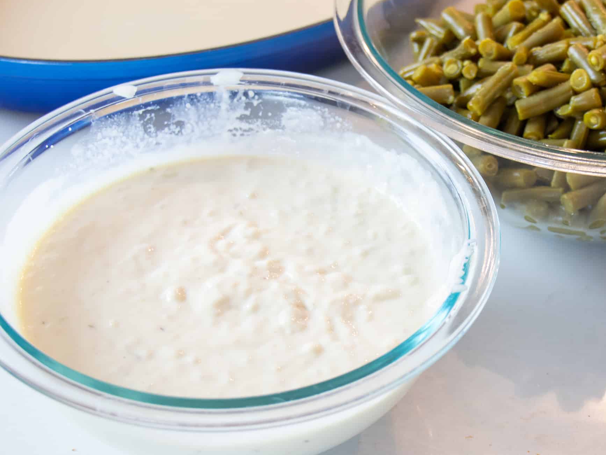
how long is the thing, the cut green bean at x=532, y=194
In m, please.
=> 0.031
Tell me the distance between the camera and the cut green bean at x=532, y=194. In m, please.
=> 0.549
